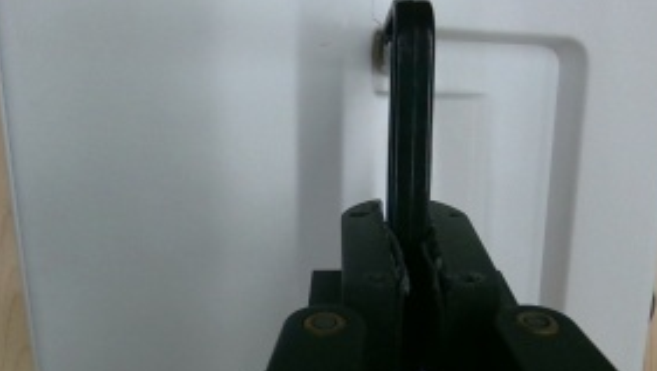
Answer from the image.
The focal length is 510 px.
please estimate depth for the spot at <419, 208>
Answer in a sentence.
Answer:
The range from the camera to the spot at <419, 208> is 94 millimeters.
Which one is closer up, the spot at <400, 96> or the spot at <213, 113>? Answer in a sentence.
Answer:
The nearer to the camera, of the spot at <400, 96> and the spot at <213, 113>, is the spot at <400, 96>.
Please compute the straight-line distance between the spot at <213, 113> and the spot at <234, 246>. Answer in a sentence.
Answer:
A string stretched from the spot at <213, 113> to the spot at <234, 246> would measure 54 millimeters.
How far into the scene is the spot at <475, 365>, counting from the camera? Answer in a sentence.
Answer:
In this image, the depth of the spot at <475, 365> is roughly 76 millimeters.
